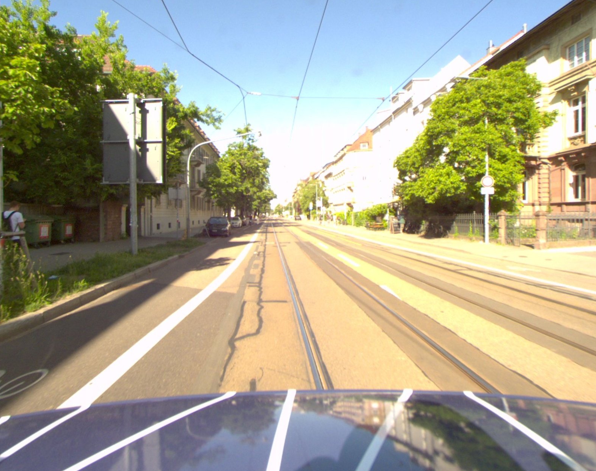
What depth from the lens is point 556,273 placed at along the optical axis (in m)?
11.2

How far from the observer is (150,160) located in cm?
1258

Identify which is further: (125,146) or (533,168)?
(533,168)

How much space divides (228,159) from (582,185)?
29237 millimetres

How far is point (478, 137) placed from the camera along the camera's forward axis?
57.8 feet

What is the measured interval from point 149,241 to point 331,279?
46.5 ft

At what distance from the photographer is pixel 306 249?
17185 millimetres

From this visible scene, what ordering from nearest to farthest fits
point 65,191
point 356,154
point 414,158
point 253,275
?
point 253,275, point 65,191, point 414,158, point 356,154

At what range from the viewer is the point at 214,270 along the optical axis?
34.8ft

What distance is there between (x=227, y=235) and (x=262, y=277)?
649 inches

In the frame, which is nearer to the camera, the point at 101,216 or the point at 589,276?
the point at 589,276

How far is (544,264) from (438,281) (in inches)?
259

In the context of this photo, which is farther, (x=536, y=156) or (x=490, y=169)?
(x=536, y=156)

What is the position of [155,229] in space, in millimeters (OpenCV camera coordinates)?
(-10572, -475, 25224)

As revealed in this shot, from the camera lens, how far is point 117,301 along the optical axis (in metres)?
7.12

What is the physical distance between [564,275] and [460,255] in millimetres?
5226

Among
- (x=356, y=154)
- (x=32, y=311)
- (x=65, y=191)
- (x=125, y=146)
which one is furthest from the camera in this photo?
(x=356, y=154)

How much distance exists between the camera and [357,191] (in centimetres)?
7506

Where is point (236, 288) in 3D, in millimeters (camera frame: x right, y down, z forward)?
(-1414, 1190, 7858)

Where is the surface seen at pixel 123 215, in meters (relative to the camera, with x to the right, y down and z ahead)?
(-10.16, -1.19, 19.66)

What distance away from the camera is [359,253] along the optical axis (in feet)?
51.3

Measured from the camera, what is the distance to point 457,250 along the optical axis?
1742 centimetres

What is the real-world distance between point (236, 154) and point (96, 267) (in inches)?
1084
